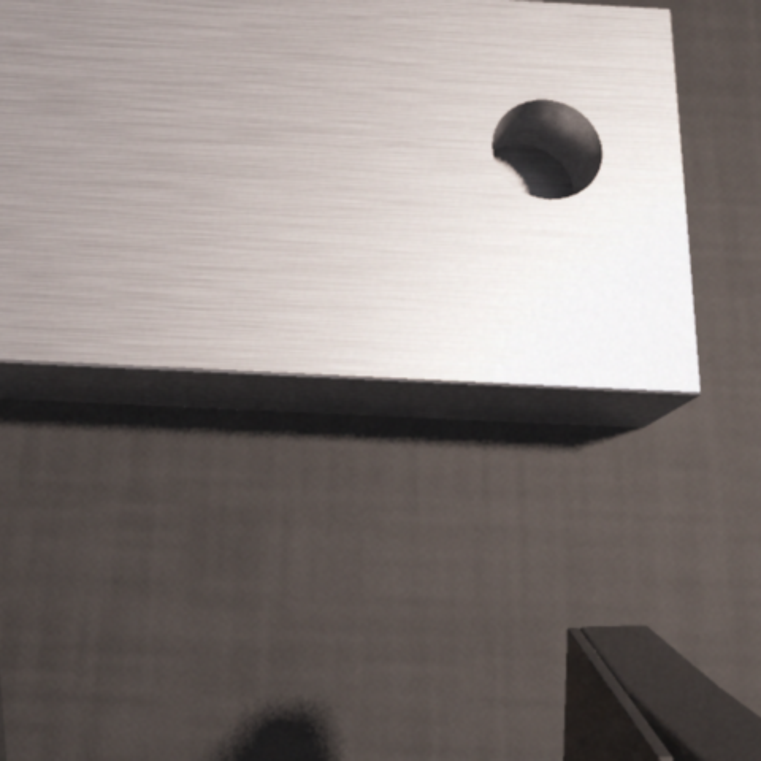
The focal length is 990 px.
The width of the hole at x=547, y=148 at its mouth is 2 centimeters.
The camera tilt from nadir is 17 deg.
